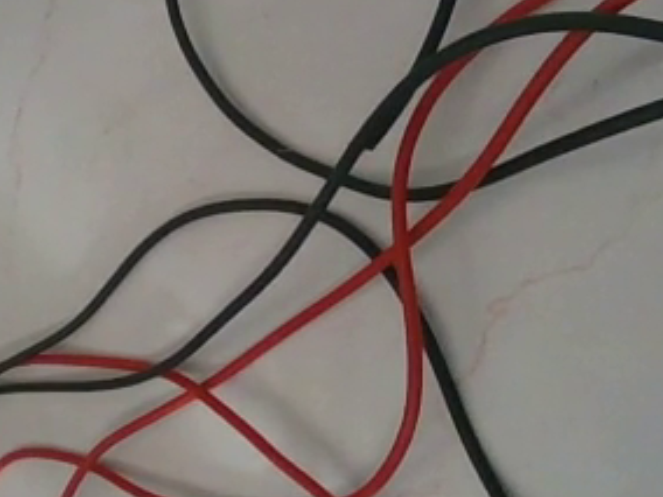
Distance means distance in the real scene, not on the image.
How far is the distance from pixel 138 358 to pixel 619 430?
0.134 metres

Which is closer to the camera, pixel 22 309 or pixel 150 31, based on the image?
pixel 150 31

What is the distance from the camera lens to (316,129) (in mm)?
222

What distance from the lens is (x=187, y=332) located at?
250 millimetres

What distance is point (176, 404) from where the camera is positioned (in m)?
0.252

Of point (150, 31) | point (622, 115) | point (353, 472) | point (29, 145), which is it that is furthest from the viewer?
point (29, 145)

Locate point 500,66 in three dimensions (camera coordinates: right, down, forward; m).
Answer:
(0.034, -0.038, 0.196)

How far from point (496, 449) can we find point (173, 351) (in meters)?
0.096

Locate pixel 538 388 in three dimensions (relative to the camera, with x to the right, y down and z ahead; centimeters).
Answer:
(4.2, 2.9, 19.7)

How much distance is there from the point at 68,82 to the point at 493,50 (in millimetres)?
134

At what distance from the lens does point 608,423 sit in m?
0.189

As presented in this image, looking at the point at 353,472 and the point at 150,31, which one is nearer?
the point at 353,472

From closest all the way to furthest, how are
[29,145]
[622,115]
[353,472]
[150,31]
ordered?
[622,115] < [353,472] < [150,31] < [29,145]

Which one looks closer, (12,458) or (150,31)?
(150,31)

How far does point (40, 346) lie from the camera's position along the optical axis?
0.923 feet

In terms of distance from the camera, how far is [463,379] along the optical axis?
20.6 cm

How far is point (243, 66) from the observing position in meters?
0.233

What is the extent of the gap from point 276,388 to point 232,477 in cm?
3.1

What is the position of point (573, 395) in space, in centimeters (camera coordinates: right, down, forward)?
(4.8, 3.0, 19.3)

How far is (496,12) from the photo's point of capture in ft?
0.643

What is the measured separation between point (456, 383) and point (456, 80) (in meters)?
0.066

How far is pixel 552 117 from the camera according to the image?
0.191 meters

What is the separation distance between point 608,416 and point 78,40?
0.584 feet
